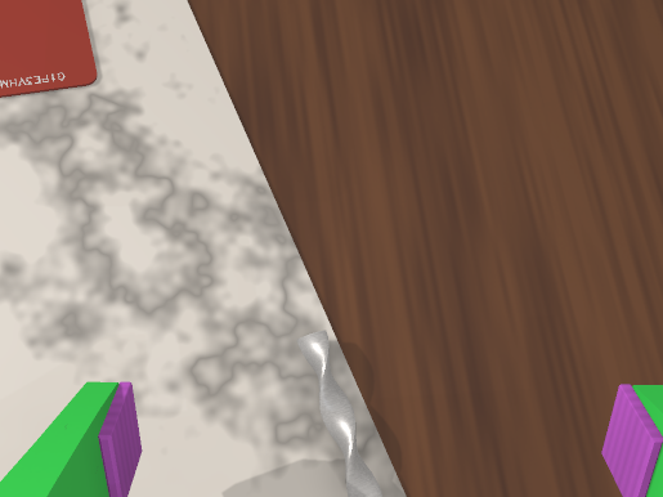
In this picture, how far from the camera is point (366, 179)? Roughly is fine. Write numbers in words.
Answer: eighteen centimetres
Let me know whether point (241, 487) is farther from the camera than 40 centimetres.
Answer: no
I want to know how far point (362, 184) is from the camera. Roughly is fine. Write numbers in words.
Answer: eighteen centimetres
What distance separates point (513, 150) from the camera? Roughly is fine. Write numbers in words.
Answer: nineteen centimetres
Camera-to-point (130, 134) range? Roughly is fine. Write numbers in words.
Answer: seventeen centimetres
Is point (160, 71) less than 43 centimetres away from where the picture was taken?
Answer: yes
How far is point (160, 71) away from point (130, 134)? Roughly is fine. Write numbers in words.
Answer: two centimetres
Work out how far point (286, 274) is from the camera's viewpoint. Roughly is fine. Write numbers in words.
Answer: sixteen centimetres
